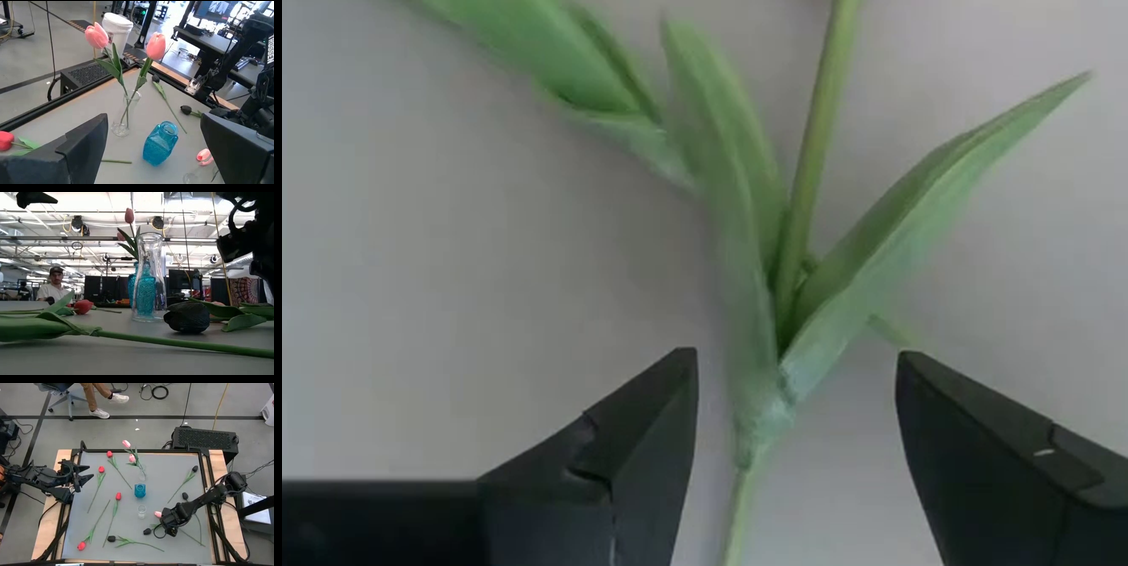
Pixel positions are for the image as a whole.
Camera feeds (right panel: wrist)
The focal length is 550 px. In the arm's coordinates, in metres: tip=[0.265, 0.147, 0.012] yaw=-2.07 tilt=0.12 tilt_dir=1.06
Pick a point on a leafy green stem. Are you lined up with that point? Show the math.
Leafy green stem: at (790, 289)
Spot straight below the gripper: (804, 366)
Offset right in the picture ~ -0.003 m
Offset up in the picture ~ 0.014 m
Picture right, in the arm's axes = (cos(yaw), sin(yaw)) = (cos(-2.07), sin(-2.07)) = (-0.479, -0.878)
Picture up, in the arm's axes = (-sin(yaw), cos(yaw)) = (0.878, -0.479)
Move = offset right * picture right + offset up * picture up = -0.003 * (-0.479, -0.878) + 0.014 * (0.878, -0.479) = (0.014, -0.004) m
Goal = tip + move = (0.265, 0.147) + (0.014, -0.004) = (0.279, 0.143) m
Distance to move = sqrt(0.014**2 + (-0.004)**2) = 0.015 m
Lined up (within 0.02 m)? 0.015 < 0.02, so yes
